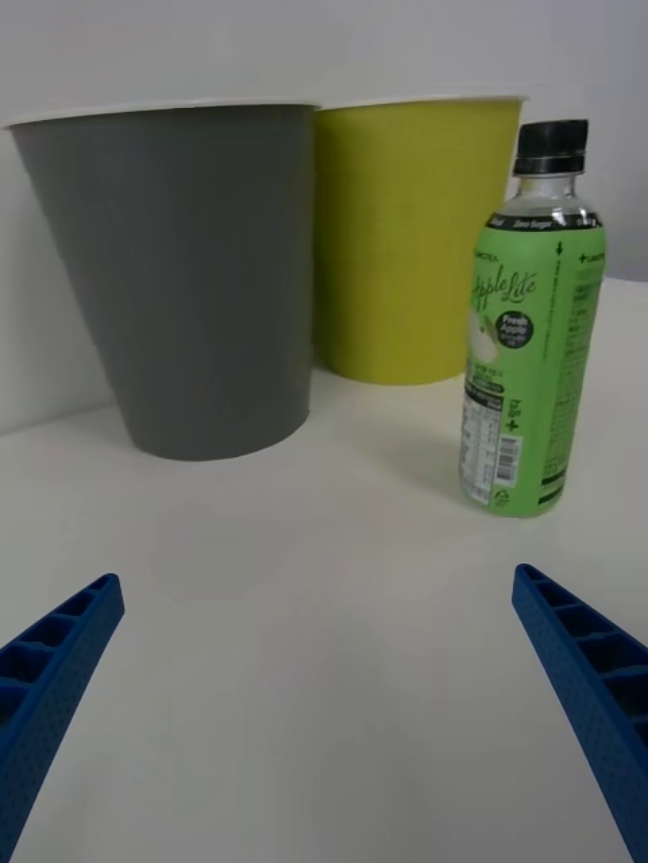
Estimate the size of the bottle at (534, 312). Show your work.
True span ≈ 20.6 cm
Opposite edges: (514, 516), (553, 121)
Span in the image = √((553 - 514)² + (516 - 121)²) = 397 px
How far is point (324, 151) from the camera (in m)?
0.406
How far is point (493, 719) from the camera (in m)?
0.205
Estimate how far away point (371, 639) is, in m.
0.243
